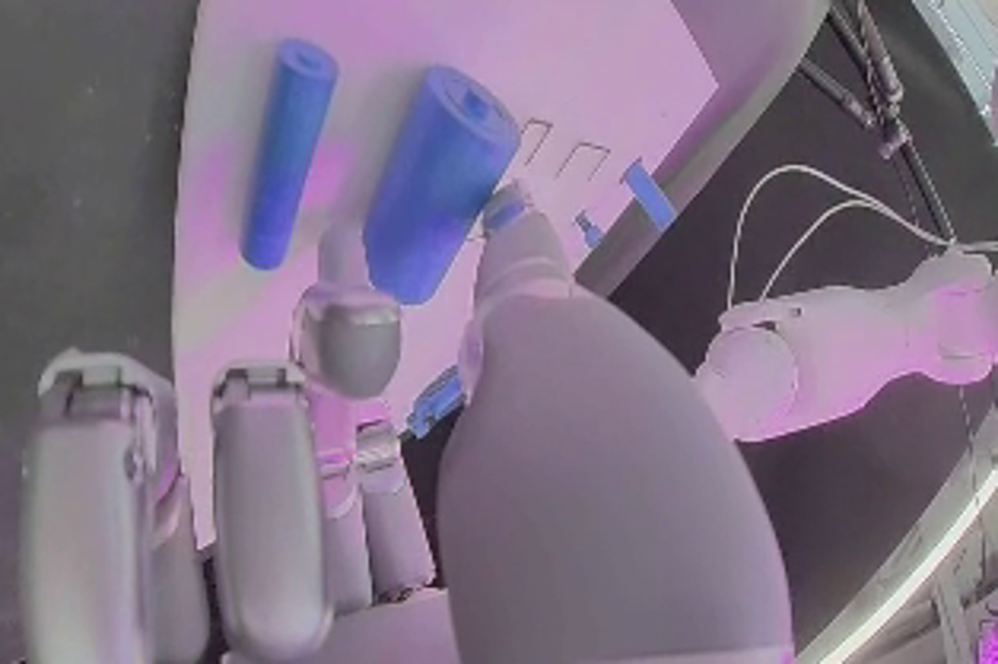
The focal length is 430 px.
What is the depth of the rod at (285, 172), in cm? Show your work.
True span ≈ 4.8 cm
Edges: (268, 267), (309, 45)
Span in the image = √((309 - 268)² + (267 - 45)²) = 226 px
Distance from the camera = focal length · true span / span in the image = 430 · 4.8 / 226 = 9.1 cm
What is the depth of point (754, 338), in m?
0.342
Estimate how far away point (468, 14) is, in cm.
11.2
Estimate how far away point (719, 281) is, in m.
0.667
